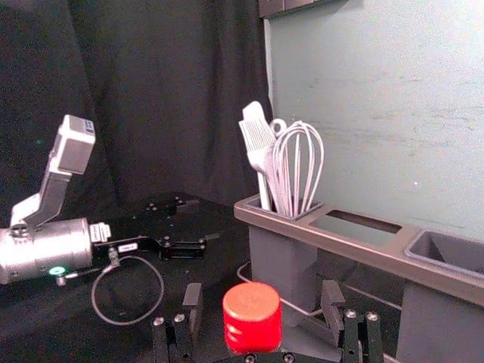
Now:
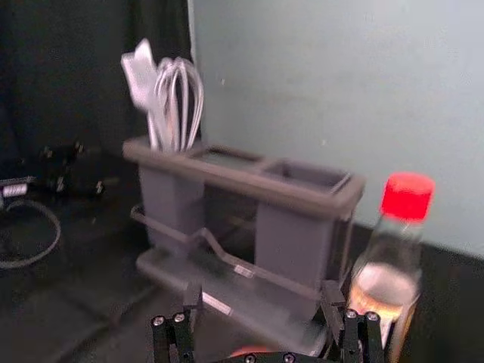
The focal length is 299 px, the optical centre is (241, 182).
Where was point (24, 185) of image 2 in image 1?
[135, 244]
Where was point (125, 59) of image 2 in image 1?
[240, 121]
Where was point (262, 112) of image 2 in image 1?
[344, 152]
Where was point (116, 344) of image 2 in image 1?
out of view
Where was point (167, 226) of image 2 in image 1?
[279, 292]
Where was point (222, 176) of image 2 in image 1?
[360, 250]
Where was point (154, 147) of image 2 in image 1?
[266, 208]
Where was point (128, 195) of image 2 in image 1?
[217, 244]
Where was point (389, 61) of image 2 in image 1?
out of view
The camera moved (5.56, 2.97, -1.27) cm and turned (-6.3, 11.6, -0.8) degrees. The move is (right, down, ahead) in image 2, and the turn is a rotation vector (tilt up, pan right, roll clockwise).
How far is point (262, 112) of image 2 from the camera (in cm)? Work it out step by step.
In image 1: (344, 152)
Lens distortion: small
Without the rotation = (344, 152) rotated by (6.3, -11.6, 0.8) degrees = (282, 121)
Shift in x = 282 - 262 = 20 px
Pixels from centre = 282 - 241 = 41 px
Depth = (focal length * move right - pixels from centre * move ahead) / shift = (299 * 5.56 - 41 * (-1.27)) / 20 = (1662.44 - (-52.07)) / 20 = 1714.51 / 20 = 85.7 cm
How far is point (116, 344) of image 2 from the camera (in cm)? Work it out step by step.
In image 1: out of view, so can't triangulate
Estimated depth: about 27.9 cm
